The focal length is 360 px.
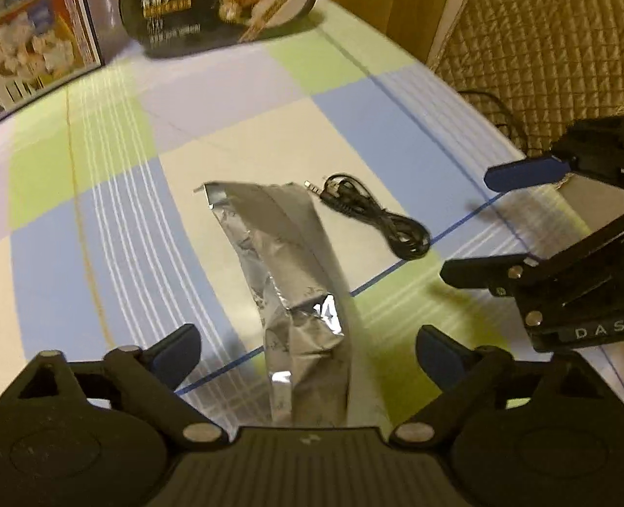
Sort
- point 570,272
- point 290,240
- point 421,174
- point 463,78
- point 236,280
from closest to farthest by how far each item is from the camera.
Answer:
1. point 570,272
2. point 290,240
3. point 236,280
4. point 421,174
5. point 463,78

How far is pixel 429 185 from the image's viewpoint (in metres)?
0.27

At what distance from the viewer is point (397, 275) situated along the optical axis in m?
0.23

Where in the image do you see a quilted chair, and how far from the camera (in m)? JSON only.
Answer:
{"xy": [555, 43], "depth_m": 0.484}

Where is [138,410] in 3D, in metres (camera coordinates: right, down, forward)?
(-0.038, 0.035, 0.069)

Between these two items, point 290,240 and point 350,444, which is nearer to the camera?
point 350,444

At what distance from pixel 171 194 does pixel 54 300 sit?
0.12 meters

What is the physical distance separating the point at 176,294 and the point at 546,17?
748 millimetres

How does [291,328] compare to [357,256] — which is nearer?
[291,328]

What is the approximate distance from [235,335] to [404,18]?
2.614ft

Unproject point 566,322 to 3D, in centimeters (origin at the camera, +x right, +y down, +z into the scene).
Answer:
(10.4, 3.0, 12.1)

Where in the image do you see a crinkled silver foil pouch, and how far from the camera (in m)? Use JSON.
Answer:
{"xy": [290, 267], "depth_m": 0.167}

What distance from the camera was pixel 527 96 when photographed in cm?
59.9

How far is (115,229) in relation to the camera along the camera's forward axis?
0.23 metres

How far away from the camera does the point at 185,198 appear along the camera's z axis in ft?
0.82

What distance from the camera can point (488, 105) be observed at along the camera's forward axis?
2.257ft

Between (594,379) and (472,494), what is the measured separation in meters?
0.05

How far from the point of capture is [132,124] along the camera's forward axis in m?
0.28

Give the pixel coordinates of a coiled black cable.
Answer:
(375, 218)

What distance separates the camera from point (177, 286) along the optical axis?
220 mm
